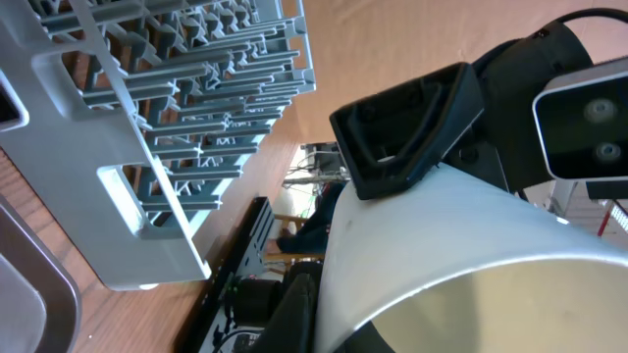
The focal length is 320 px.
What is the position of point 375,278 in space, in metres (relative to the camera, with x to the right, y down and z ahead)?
(0.012, 0.021, 0.067)

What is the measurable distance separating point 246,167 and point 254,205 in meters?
0.07

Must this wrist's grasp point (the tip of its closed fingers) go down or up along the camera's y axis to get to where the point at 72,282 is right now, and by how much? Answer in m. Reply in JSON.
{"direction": "down", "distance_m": 0.044}

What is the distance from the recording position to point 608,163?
0.13m

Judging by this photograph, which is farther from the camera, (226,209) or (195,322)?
(226,209)

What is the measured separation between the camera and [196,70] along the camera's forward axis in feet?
0.92

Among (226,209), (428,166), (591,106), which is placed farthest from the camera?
(226,209)

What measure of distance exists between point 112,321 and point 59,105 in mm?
198

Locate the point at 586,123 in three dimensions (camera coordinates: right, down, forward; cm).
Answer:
(11.3, -2.3, 13.2)

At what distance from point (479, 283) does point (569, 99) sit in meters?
0.09

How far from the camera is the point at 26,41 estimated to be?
16.9cm

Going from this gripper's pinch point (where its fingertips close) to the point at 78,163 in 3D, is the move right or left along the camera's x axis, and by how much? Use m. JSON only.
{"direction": "left", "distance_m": 0.155}

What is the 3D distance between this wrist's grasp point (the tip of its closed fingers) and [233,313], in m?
0.37

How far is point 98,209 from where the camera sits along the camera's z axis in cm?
22.7

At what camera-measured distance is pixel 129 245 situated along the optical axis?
0.800ft

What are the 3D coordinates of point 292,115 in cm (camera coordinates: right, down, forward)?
(-6.3, -16.7, 85.7)

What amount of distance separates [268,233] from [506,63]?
19.43 inches

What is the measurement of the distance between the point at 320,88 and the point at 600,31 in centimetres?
61.2

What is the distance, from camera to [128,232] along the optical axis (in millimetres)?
237

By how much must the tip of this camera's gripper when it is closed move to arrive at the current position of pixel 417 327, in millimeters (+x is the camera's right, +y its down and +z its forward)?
(38, 22, 21)

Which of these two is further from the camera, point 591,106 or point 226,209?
point 226,209

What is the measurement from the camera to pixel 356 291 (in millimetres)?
67

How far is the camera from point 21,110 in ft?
0.62

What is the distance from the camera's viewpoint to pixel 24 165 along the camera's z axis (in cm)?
21.2

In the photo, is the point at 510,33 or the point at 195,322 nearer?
the point at 195,322

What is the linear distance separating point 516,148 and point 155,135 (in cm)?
31.4

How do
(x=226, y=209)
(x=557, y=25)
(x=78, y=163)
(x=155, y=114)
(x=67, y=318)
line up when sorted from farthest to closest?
(x=226, y=209)
(x=155, y=114)
(x=67, y=318)
(x=78, y=163)
(x=557, y=25)
